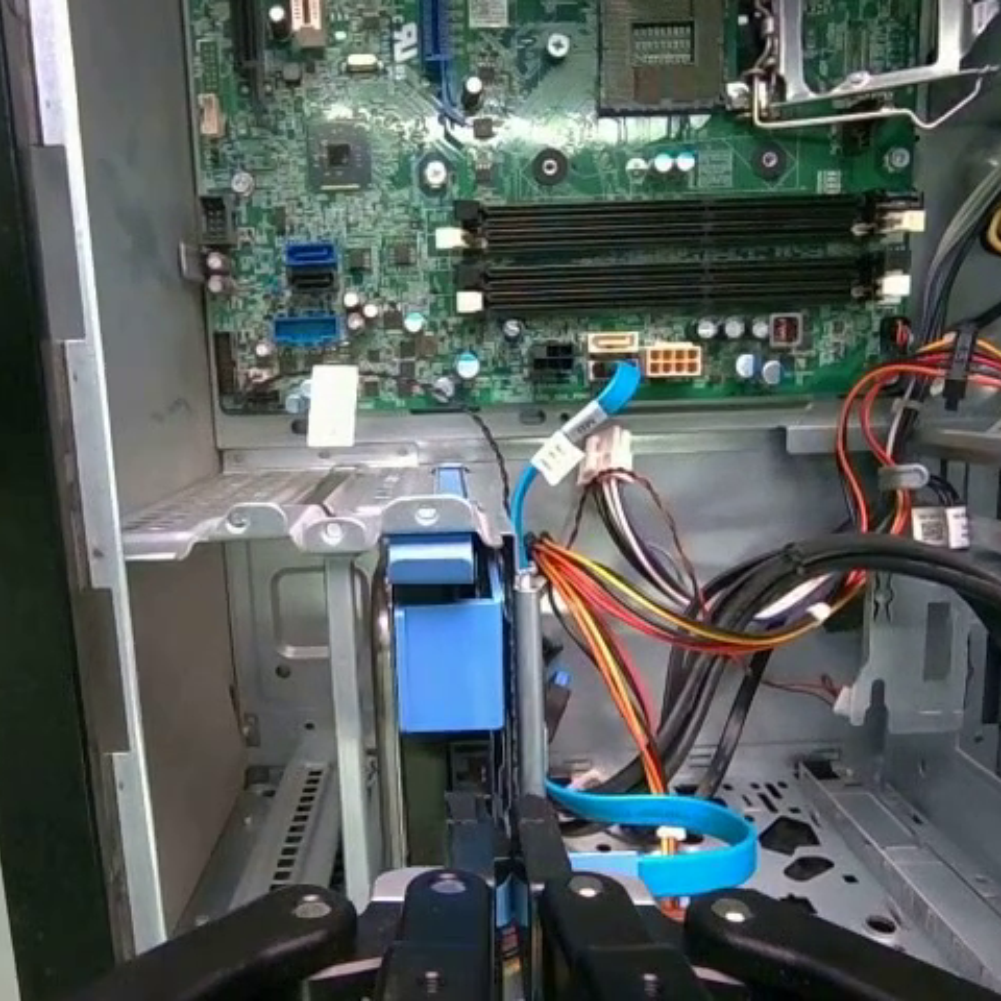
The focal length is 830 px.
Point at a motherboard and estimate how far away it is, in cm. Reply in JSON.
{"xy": [478, 203], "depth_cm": 27.7}
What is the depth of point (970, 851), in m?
0.268
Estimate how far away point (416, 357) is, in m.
0.291
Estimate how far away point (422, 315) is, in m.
0.288
